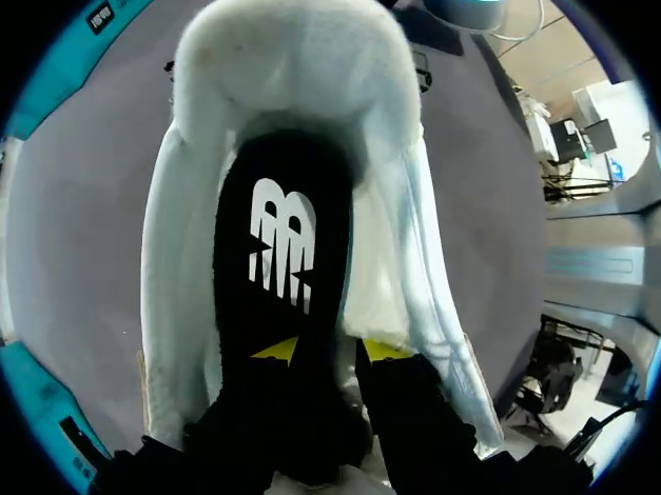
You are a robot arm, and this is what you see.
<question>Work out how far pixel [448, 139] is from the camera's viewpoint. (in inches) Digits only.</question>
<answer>6.3</answer>
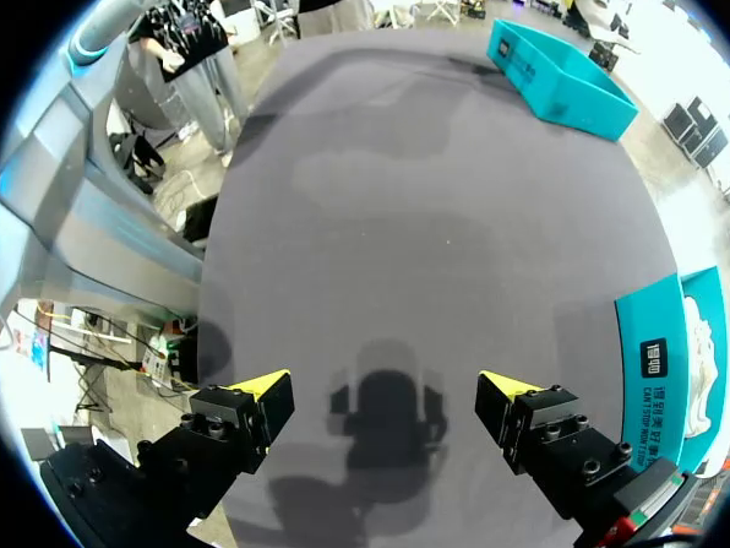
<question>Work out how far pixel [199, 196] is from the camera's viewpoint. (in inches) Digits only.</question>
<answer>56.0</answer>
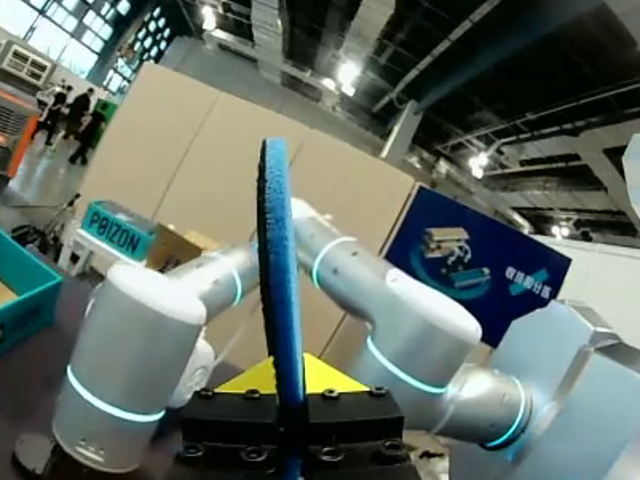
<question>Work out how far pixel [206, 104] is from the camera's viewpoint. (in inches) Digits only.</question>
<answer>89.1</answer>
